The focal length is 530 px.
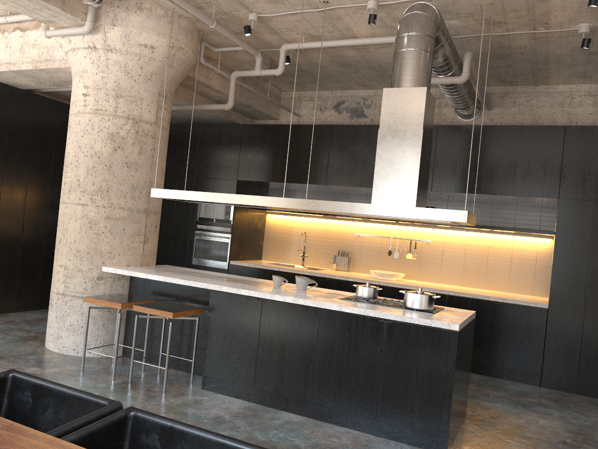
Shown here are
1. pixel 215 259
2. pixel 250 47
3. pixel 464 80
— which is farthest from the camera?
pixel 215 259

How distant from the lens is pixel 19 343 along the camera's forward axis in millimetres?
5658

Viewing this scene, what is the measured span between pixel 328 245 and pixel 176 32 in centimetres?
405

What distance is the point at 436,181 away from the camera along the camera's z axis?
665cm

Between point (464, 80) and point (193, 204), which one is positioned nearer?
point (464, 80)

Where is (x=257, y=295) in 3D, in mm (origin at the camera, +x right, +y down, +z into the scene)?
(-360, 615, 4526)

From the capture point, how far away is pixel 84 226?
5415mm

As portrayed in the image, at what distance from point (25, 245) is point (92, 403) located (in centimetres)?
587

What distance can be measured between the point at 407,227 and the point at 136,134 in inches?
163

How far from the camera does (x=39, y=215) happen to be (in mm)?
7414

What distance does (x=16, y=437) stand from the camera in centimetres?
170

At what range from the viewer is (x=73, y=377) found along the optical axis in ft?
15.5

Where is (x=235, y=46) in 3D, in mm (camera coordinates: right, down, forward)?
(-774, -2164, 6388)

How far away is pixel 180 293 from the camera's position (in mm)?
5287

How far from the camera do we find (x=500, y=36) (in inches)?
222

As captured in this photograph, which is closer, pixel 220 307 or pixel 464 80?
pixel 220 307

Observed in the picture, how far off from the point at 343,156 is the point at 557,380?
3775 mm

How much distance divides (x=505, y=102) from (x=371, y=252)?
112 inches

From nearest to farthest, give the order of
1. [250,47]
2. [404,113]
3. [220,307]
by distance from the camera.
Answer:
[404,113], [220,307], [250,47]

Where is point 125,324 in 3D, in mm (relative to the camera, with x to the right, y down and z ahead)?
(-1839, 1059, 5571)

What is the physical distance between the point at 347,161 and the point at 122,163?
3.04 meters

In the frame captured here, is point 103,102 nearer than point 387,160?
No

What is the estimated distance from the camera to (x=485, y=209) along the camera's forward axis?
7.34 meters
